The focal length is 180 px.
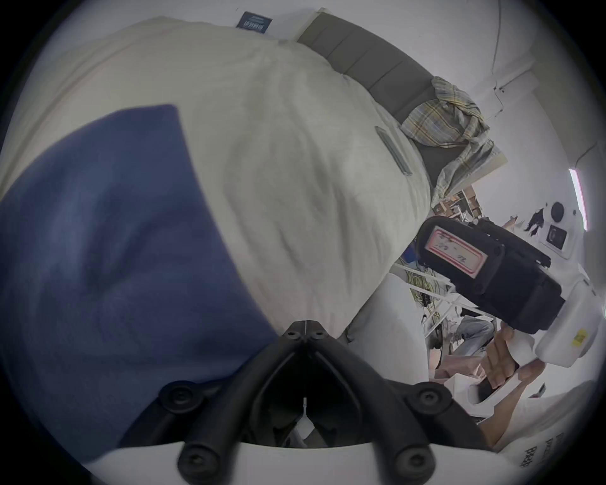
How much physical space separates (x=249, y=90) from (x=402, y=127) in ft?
1.772

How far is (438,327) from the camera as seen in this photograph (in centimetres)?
114.4

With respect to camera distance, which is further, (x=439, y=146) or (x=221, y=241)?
(x=439, y=146)

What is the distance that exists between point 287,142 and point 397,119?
0.601 m

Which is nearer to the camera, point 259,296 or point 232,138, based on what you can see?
point 259,296

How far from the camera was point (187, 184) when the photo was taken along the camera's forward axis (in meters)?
0.104

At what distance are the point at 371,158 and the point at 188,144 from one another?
0.952 ft

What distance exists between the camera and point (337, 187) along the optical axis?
0.192 meters

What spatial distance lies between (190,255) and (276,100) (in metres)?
0.231

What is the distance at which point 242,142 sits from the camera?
5.59 inches

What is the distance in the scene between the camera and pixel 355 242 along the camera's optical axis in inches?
7.16

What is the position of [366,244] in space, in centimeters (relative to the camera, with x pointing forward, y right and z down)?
(19.4, 7.1, 0.2)

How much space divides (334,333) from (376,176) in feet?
0.829

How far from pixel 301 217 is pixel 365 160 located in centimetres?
20.0

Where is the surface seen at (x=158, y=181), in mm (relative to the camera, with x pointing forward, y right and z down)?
(91, -98, -42)

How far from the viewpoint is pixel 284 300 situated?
0.119m

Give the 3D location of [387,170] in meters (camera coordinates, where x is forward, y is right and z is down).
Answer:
(0.323, 0.172, -0.148)

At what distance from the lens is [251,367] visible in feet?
0.201

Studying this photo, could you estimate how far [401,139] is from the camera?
1.554 feet

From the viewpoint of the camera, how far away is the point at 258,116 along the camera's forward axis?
16.7 cm

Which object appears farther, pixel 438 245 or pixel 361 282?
pixel 361 282

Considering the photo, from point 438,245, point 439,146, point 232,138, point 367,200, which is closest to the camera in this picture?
point 438,245

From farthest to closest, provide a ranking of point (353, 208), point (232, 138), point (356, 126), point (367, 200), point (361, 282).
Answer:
1. point (356, 126)
2. point (367, 200)
3. point (353, 208)
4. point (361, 282)
5. point (232, 138)
